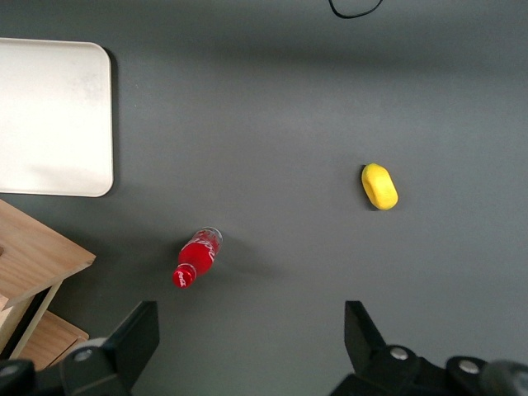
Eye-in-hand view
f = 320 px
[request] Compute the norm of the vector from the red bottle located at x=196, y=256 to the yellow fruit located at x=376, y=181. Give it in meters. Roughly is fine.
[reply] Roughly 0.32 meters in a straight line.
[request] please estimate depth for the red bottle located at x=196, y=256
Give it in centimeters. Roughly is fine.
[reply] Its depth is about 47 centimeters.
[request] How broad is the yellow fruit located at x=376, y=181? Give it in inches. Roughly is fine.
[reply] I'd estimate 2 inches.
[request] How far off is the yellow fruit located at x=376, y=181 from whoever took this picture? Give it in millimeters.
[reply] 544 millimeters or so.
